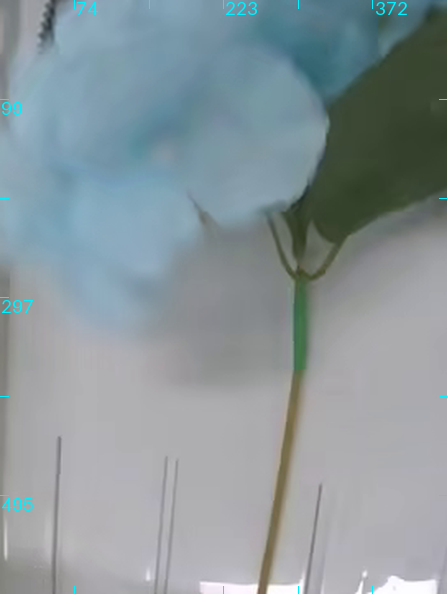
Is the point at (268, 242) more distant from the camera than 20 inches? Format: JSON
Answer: {"answer": false}
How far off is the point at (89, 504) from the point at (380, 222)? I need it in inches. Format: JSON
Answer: {"answer_in": 6}
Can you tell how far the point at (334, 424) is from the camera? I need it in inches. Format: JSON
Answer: {"answer_in": 9}
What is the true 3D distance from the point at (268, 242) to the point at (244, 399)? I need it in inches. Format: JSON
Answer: {"answer_in": 2}
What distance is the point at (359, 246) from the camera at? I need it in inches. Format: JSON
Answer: {"answer_in": 9}
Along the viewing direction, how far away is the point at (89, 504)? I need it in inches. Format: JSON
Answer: {"answer_in": 10}
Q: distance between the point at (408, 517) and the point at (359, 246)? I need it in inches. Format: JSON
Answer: {"answer_in": 4}
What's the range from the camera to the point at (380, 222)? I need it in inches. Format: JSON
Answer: {"answer_in": 9}
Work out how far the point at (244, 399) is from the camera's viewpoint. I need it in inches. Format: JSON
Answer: {"answer_in": 10}
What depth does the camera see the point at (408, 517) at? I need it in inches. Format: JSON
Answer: {"answer_in": 9}
